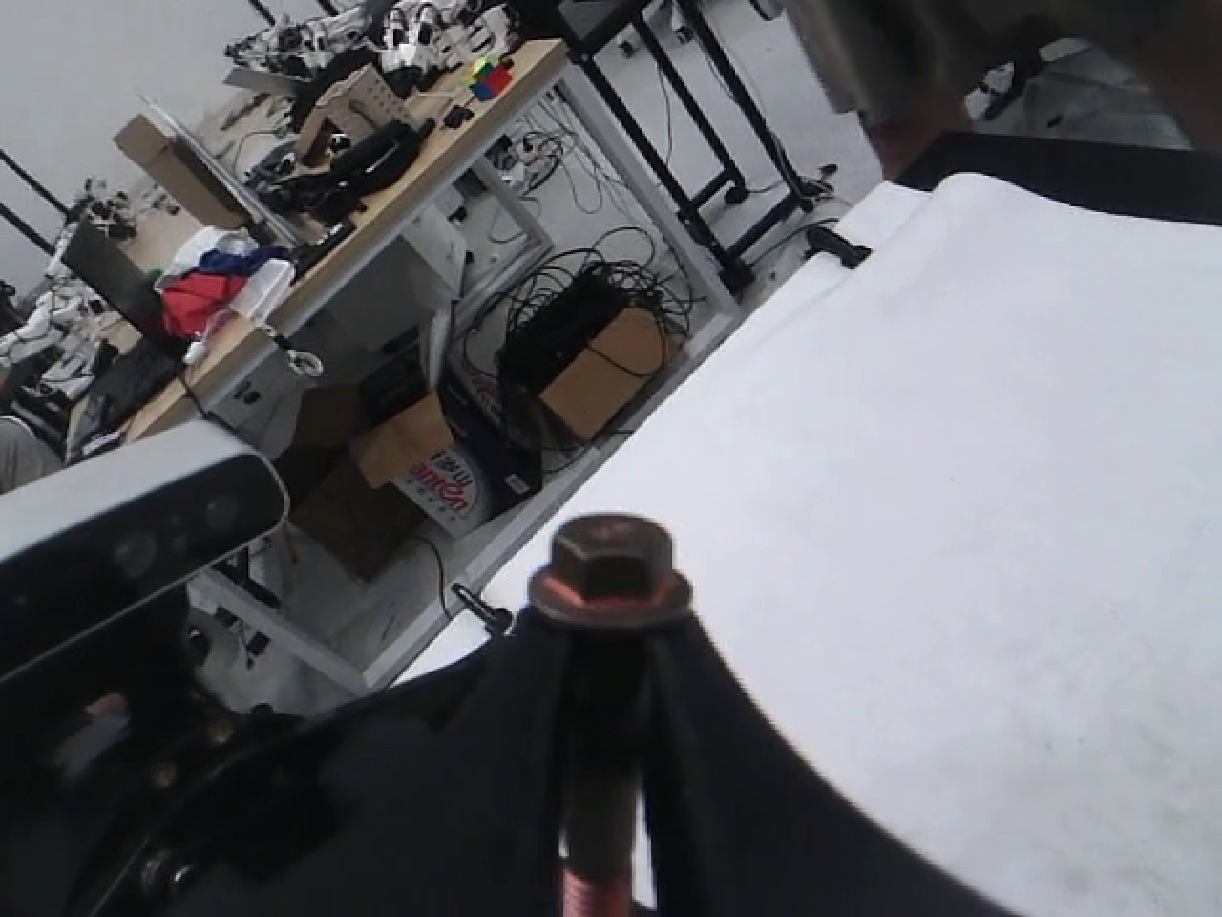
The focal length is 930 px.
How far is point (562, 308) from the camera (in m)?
2.21
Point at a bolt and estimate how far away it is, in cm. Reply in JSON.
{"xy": [608, 577], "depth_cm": 11.6}
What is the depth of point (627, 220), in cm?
271.0
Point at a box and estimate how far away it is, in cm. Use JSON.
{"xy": [159, 153], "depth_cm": 183.7}
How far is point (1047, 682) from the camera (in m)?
0.45
